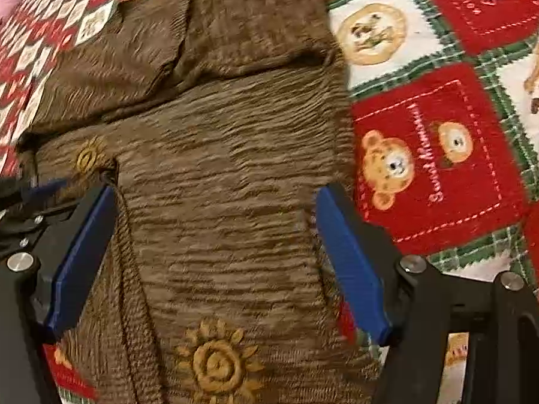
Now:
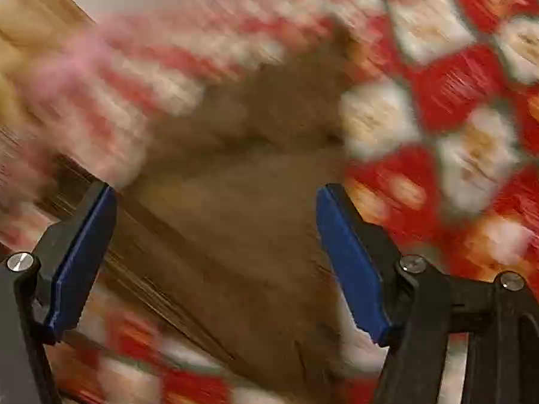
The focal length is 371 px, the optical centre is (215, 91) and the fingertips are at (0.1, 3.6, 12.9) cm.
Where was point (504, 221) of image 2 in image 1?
out of view
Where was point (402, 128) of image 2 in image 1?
[424, 46]
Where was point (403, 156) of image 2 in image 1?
[433, 85]
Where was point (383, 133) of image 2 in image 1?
[398, 55]
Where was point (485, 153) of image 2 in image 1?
out of view
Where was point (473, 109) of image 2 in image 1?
[527, 18]
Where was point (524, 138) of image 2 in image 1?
out of view
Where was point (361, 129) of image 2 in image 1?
[364, 50]
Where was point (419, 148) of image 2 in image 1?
[457, 74]
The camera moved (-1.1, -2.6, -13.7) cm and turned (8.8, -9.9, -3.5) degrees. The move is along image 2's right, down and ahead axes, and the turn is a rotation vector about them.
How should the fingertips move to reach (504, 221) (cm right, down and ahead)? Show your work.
In image 1: out of view, so can't triangulate
Depth ≈ 18.2 cm
Right of the camera ≈ 19.6 cm
Down from the camera ≈ 8.8 cm
Offset = (right, down, depth) − fingertips = (19.6, 8.8, 18.2) − (0.1, 3.6, 12.9) = (19.5, 5.2, 5.3) cm
Between the fingers? no
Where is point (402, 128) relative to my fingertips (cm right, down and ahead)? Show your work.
In image 1: (424, 46)
Lens distortion: significant, but it mostly cancels in the depth
With the camera's turn undone = (424, 46) rotated by (-8.8, 9.9, 3.5) degrees = (518, 118)
Disparity in x = 518 − 402 = 116 px
Pixels from centre = 518 − 215 = 303 px
Depth = (focal length × move right − pixels from centre × move ahead) ÷ disparity = (371 × (-1.1) − 303 × (-13.7)) ÷ 116 = (-408.1 − (-4151.1)) ÷ 116 = 3743 ÷ 116 = 32.3 cm
Right of the camera ≈ 18.0 cm
Down from the camera ≈ 3.6 cm
Offset = (right, down, depth) − fingertips = (18.0, 3.6, 32.3) − (0.1, 3.6, 12.9) = (17.9, 0.0, 19.4) cm
Between the fingers? no
